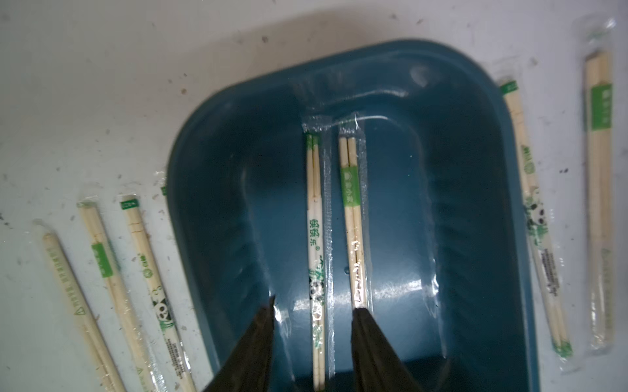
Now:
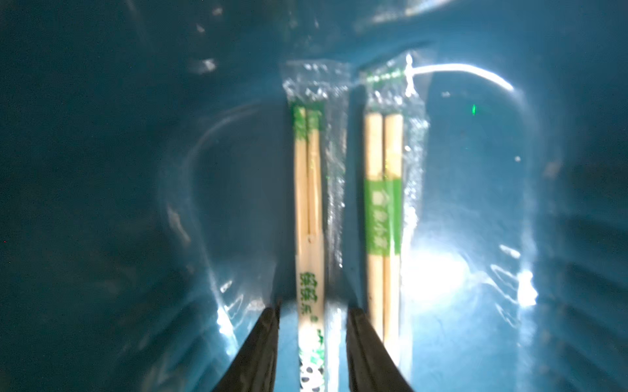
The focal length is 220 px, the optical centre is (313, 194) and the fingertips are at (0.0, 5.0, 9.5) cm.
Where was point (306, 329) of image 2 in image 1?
[313, 254]
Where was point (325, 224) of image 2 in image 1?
[322, 191]
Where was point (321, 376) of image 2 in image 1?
[322, 289]
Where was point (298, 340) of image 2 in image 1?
[308, 263]
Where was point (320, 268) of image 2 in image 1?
[320, 216]
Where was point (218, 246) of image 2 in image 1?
[262, 208]
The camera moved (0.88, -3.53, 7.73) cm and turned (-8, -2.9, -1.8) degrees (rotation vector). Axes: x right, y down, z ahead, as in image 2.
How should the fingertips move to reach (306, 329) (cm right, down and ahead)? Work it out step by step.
In image 1: (313, 254)
Lens distortion: small
With the camera's turn undone = (313, 254) rotated by (8, 2.9, 1.8) degrees = (323, 222)
Parallax in y = 222 − 329 = -107 px
Pixels from centre = 222 − 194 = 28 px
Depth = (focal length × move down − pixels from centre × move ahead) / parallax = (220 × (-3.53) − 28 × 7.73) / (-107) = (-776.6 − 216.44) / (-107) = -993.04 / (-107) = 9.3 cm
Right of the camera ≈ -0.3 cm
Down from the camera ≈ 5.3 cm
Offset = (right, down, depth) − fingertips = (-0.3, 5.3, 9.3) − (0.0, 5.0, 9.5) = (-0.3, 0.3, -0.2) cm
Between the fingers? yes
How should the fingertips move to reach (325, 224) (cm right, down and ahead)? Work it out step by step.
In image 1: (322, 191)
Lens distortion: small
With the camera's turn undone = (322, 191) rotated by (8, 2.9, 1.8) degrees = (334, 160)
Parallax in y = 160 − 224 = -64 px
Pixels from centre = 160 − 194 = -34 px
Depth = (focal length × move down − pixels from centre × move ahead) / parallax = (220 × (-3.53) − (-34) × 7.73) / (-64) = (-776.6 − (-262.82)) / (-64) = -513.78 / (-64) = 8.0 cm
Right of the camera = (x − centre x) × depth / focal length = (325 − 313) × 8.0 / 220 = 0.4 cm
Down from the camera = (y − centre y) × depth / focal length = (224 − 194) × 8.0 / 220 = 1.1 cm
Offset = (right, down, depth) − fingertips = (0.4, 1.1, 8.0) − (0.0, 5.0, 9.5) = (0.4, -3.9, -1.5) cm
Between the fingers? no
